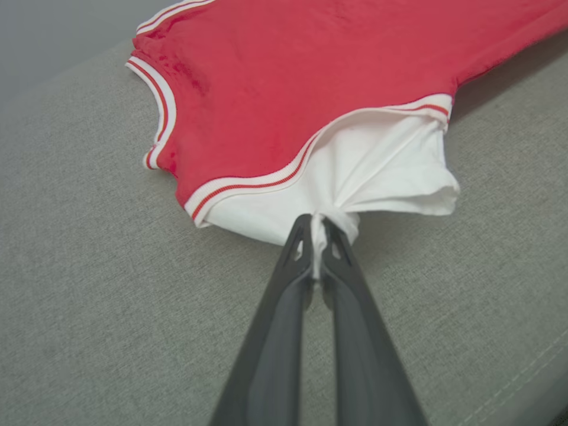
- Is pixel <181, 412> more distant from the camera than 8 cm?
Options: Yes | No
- Yes
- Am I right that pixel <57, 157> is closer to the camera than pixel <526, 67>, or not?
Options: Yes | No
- No
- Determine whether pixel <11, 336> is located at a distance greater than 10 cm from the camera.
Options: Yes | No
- Yes
